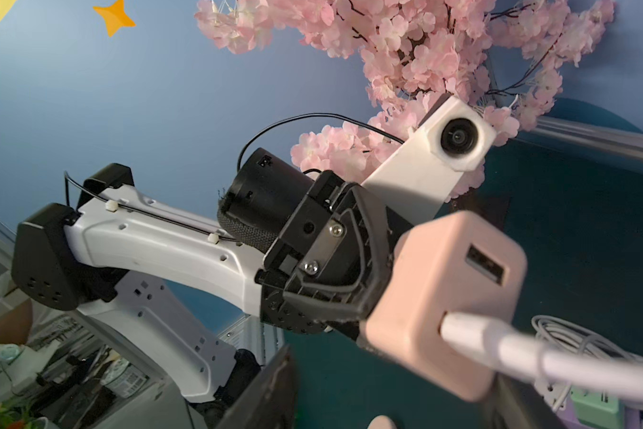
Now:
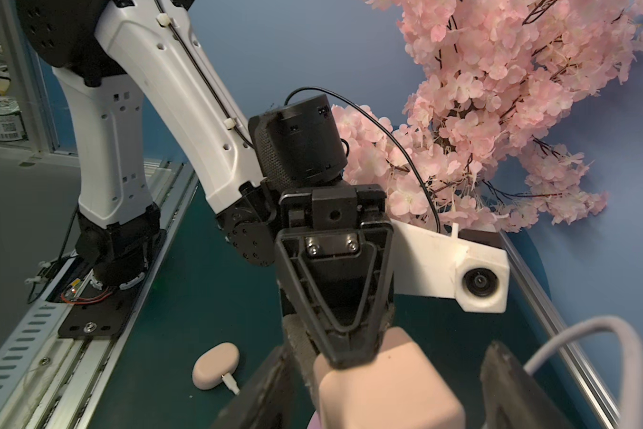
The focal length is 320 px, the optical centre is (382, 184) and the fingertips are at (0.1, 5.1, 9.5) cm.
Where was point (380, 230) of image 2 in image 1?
[347, 195]
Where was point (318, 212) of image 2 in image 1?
[294, 239]
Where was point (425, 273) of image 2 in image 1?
[418, 190]
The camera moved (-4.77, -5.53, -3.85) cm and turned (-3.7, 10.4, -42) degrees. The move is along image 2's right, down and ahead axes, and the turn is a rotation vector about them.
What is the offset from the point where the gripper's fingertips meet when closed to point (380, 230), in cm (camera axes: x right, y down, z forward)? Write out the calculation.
In image 1: (347, 195)
Lens distortion: small
Corrected for the turn = (347, 195) rotated by (3.7, -10.4, 42) degrees = (301, 128)
Shift in y = 128 - 230 = -102 px
Pixels from centre = 128 - 184 = -56 px
Depth = (focal length × move down - pixels from centre × move ahead) / shift = (320 × (-5.53) - (-56) × (-3.85)) / (-102) = (-1769.6 - 215.6) / (-102) = -1985.2 / (-102) = 19.5 cm
Right of the camera ≈ -0.1 cm
Down from the camera ≈ 2.6 cm
Offset = (right, down, depth) - fingertips = (-0.1, 2.6, 19.5) - (0.1, 5.1, 9.5) = (-0.2, -2.5, 10.0) cm
Is that point where the fingertips would close? no
